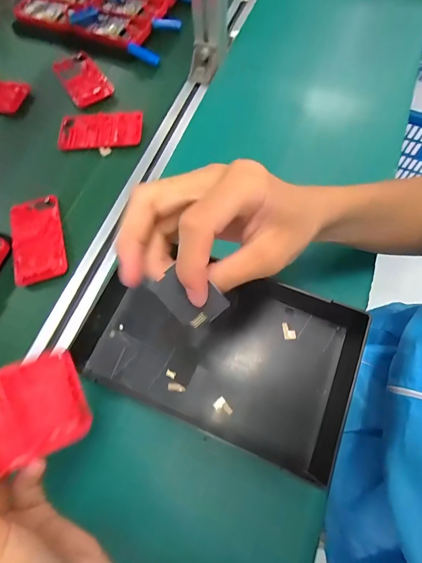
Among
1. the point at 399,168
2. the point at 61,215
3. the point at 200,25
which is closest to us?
the point at 61,215

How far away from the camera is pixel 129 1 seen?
568 millimetres

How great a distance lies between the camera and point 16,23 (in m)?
0.574

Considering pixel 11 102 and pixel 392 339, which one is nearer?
pixel 392 339

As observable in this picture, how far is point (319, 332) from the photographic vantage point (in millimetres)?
354

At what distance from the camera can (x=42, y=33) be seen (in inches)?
22.43

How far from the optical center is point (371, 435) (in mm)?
361

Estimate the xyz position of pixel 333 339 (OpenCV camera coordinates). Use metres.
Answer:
(0.134, 0.063, 0.350)

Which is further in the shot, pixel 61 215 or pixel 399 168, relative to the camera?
pixel 399 168

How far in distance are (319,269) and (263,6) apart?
65.3 centimetres

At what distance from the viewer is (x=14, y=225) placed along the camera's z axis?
40.7cm

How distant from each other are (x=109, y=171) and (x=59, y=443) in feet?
1.203

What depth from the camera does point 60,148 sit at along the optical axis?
467 millimetres

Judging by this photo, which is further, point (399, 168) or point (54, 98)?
point (399, 168)

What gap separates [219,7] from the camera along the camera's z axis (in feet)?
1.492

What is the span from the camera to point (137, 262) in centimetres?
18.8

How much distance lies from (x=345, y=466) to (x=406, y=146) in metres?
1.068

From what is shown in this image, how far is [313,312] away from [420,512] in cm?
18.7

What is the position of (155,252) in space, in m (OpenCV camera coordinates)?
(-0.036, -0.019, 0.208)

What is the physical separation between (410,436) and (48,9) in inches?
32.26

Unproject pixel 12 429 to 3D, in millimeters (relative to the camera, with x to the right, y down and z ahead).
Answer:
(-126, 94, 203)

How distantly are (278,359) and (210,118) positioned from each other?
877mm

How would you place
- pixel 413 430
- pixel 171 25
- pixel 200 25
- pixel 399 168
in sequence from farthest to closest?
1. pixel 399 168
2. pixel 171 25
3. pixel 200 25
4. pixel 413 430
